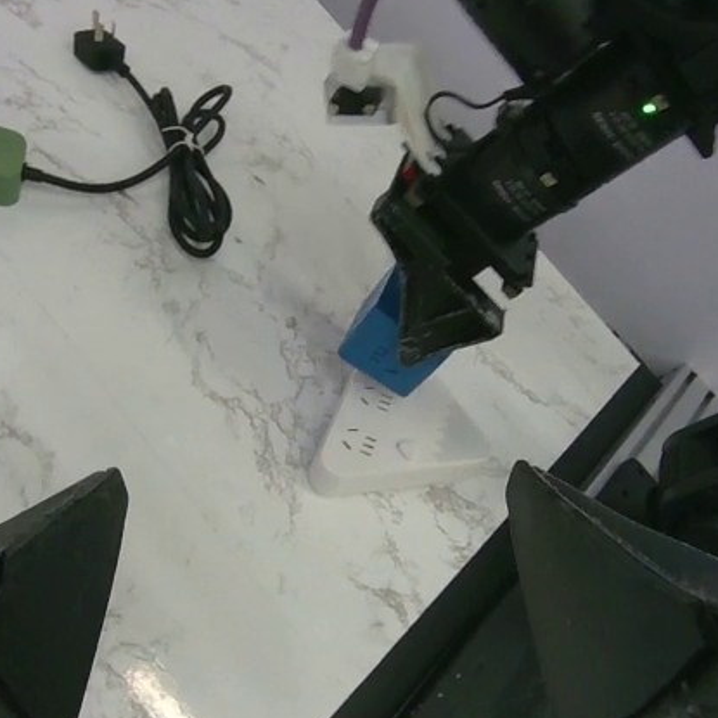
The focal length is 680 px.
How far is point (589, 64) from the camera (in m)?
0.301
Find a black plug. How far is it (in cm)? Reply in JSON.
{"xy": [97, 49], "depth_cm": 56.0}
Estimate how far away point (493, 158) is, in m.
0.339
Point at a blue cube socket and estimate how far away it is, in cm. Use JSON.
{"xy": [371, 345], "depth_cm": 45.0}
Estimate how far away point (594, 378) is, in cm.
68.6
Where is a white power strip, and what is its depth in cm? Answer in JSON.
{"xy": [386, 440], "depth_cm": 47.7}
